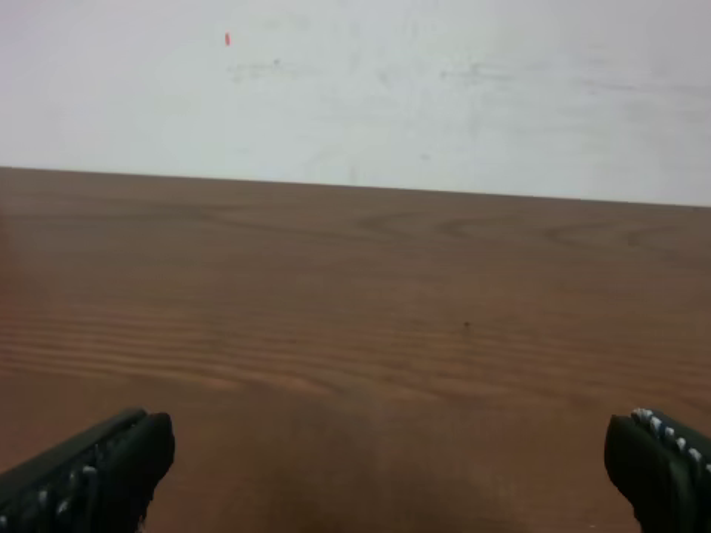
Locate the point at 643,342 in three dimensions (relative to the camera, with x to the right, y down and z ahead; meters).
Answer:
(0.228, 0.061, 0.362)

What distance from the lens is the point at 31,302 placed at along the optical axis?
0.415 meters

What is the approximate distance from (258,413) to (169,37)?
447 mm

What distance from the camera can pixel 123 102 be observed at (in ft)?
1.957

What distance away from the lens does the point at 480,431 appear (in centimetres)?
29.6

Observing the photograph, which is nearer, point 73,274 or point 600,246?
point 73,274

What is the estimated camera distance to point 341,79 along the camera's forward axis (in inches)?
21.78

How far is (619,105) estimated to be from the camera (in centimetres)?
53.2

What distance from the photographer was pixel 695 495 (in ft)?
0.220

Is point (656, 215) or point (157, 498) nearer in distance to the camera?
point (157, 498)

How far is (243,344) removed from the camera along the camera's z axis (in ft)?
1.209

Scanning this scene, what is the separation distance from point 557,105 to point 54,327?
1.785ft

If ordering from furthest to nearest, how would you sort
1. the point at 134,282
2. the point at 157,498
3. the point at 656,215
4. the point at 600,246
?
the point at 656,215
the point at 600,246
the point at 134,282
the point at 157,498

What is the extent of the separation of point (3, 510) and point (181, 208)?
53.9cm

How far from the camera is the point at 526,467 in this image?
274 millimetres

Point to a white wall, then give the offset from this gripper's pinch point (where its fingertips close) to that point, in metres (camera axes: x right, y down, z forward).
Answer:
[406,80], offset (0.052, -0.246, 0.451)

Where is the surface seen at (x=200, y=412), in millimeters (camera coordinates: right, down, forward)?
(-98, 93, 314)

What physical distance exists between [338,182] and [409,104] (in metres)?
0.134
